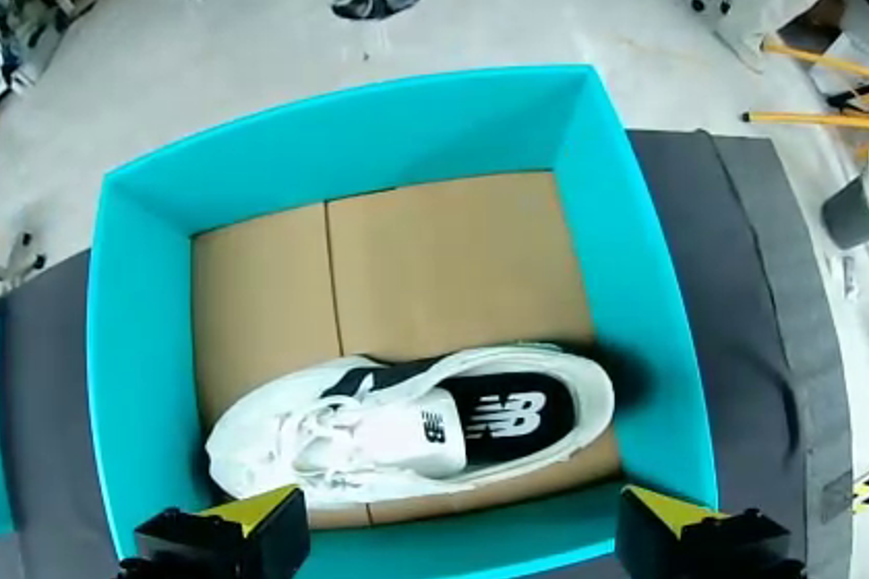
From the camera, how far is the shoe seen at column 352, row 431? around 257 mm
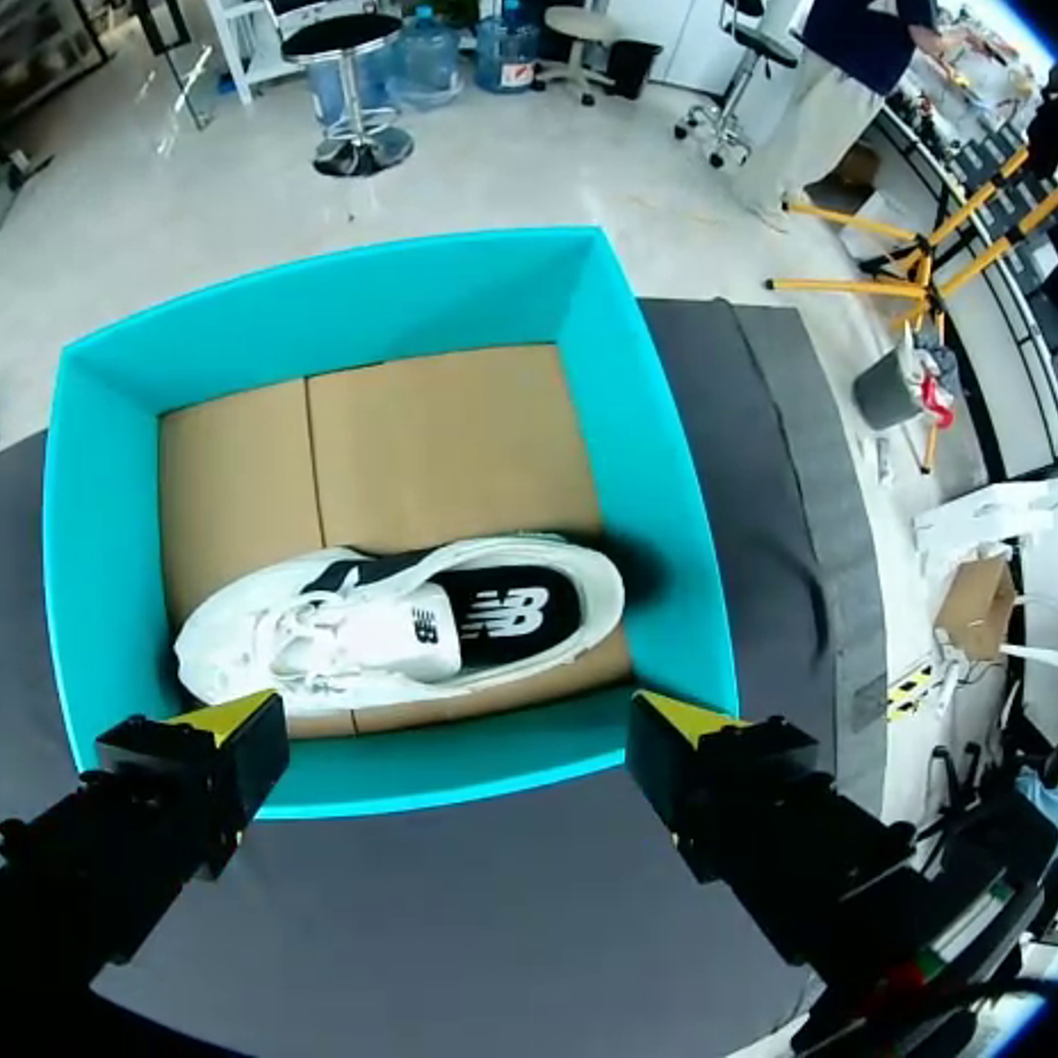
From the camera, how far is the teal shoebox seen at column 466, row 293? around 296 mm
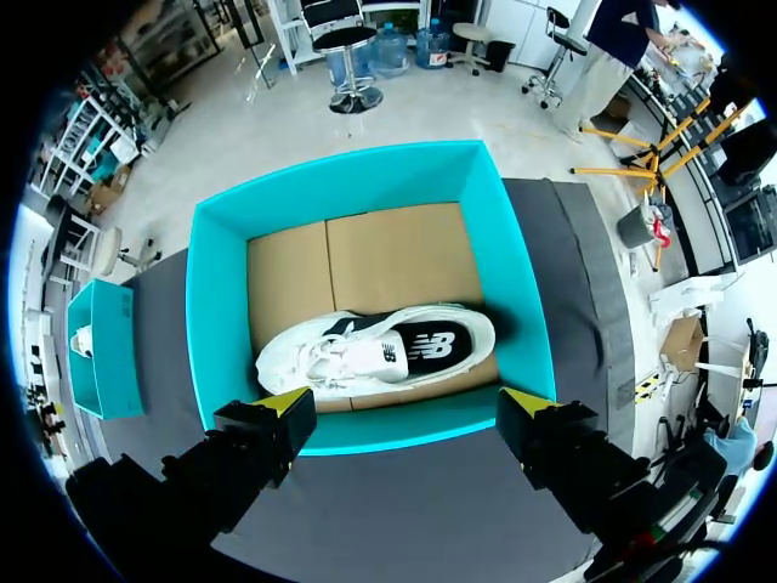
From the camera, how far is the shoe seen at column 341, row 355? around 256 mm
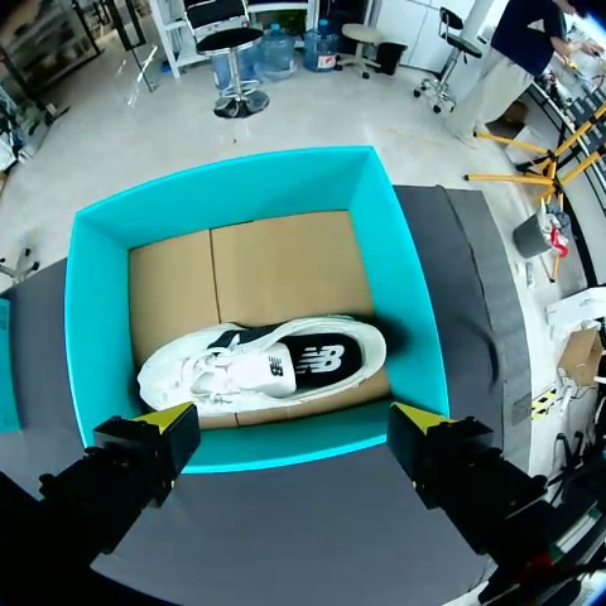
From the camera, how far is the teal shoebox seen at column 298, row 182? around 296 mm
